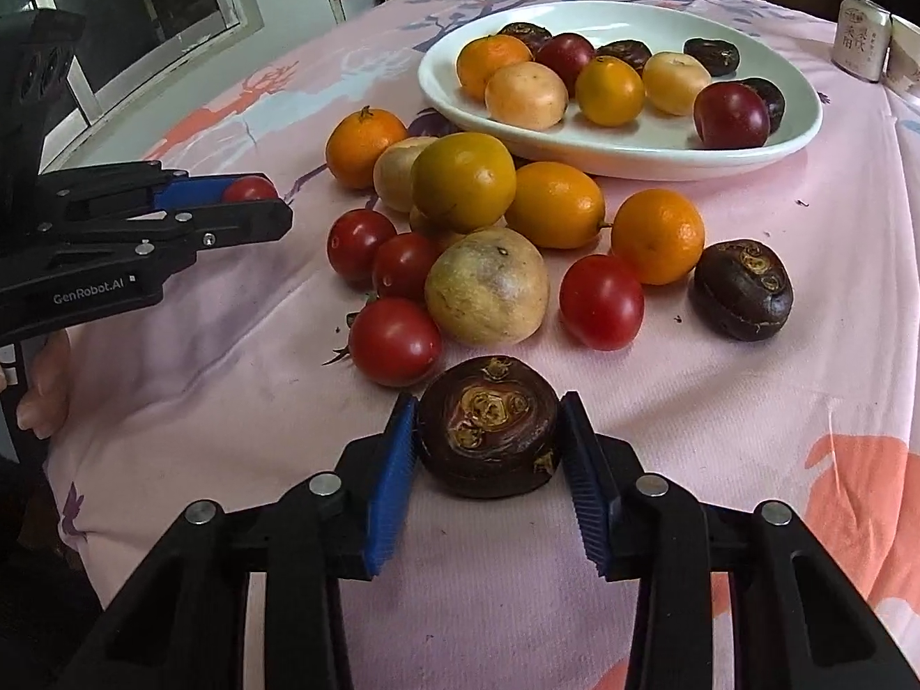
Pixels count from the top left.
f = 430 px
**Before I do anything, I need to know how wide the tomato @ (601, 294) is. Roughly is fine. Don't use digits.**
Three centimetres.

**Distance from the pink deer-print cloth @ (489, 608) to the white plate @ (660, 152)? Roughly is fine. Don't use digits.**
Seventeen centimetres.

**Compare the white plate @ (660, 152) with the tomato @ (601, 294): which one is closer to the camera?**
The tomato.

